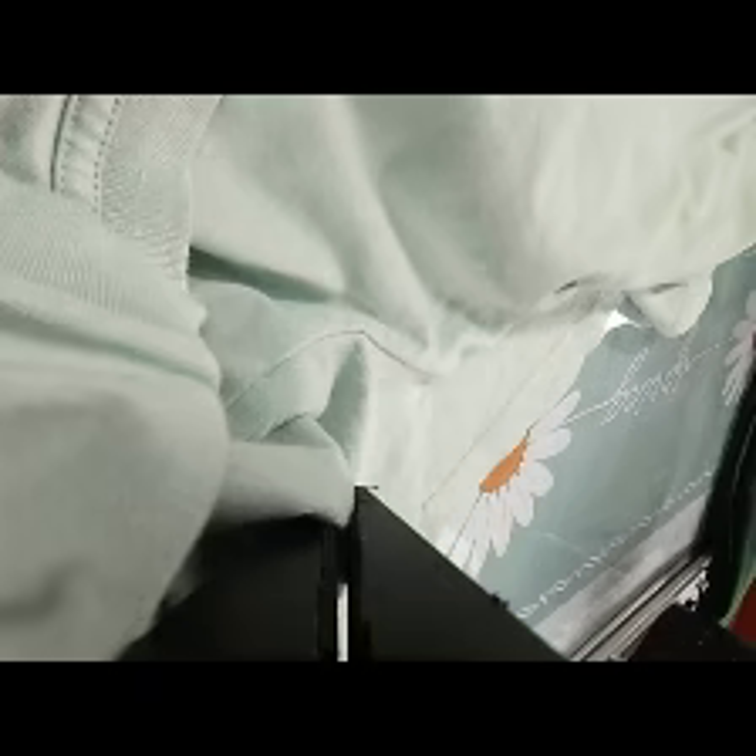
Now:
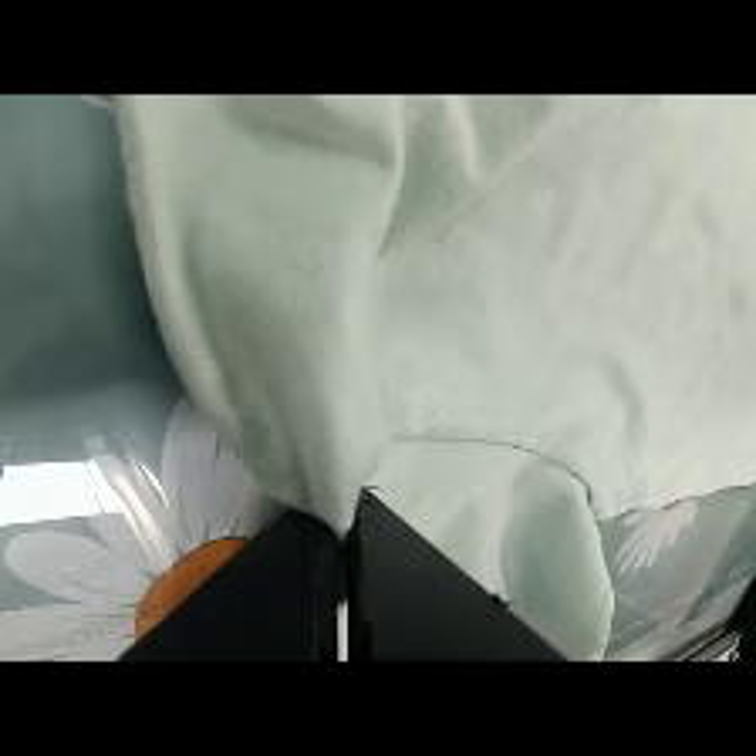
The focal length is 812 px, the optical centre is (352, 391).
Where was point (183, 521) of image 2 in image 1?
out of view
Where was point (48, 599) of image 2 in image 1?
out of view
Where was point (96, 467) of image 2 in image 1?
out of view
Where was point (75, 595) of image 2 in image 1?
out of view
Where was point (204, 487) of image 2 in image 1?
out of view
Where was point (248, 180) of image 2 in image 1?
out of view
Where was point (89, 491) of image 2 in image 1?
out of view
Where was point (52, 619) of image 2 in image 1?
out of view
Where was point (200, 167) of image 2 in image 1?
out of view
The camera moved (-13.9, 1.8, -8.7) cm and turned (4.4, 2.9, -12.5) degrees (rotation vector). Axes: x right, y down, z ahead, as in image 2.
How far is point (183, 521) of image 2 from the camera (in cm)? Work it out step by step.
In image 1: out of view, so can't triangulate
Depth ≈ 18.5 cm
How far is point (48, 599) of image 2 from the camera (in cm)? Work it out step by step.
In image 1: out of view, so can't triangulate
Depth ≈ 16.8 cm
